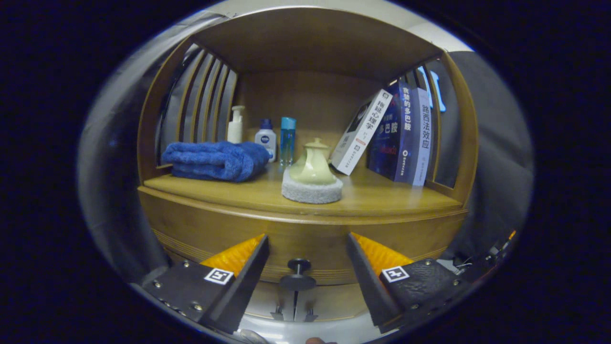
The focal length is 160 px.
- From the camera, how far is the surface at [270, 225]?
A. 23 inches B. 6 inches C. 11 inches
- B.
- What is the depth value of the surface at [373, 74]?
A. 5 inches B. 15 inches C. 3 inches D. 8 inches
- B.
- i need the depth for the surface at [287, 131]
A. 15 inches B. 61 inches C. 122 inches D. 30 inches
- A.
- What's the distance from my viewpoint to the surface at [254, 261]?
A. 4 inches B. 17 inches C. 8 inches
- A.
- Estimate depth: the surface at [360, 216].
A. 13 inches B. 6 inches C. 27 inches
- B.
